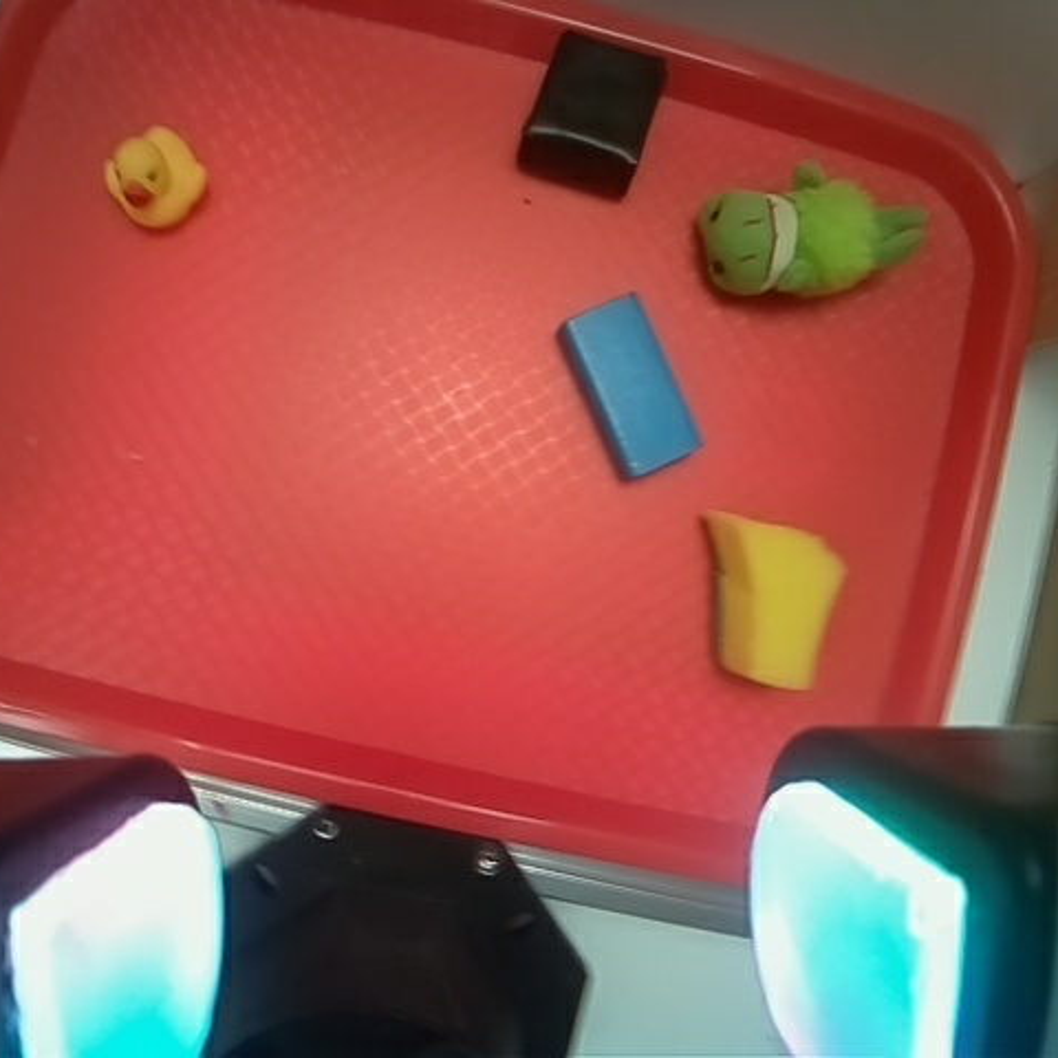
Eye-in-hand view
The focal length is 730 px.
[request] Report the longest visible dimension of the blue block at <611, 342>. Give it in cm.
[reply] 6.0
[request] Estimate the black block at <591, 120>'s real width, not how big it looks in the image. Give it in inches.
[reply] 1.6
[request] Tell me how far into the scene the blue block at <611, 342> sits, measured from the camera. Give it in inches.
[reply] 10.1
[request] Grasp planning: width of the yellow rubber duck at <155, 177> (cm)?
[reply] 3.1
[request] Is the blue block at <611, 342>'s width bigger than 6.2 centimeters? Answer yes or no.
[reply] no
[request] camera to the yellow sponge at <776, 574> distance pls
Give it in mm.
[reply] 242
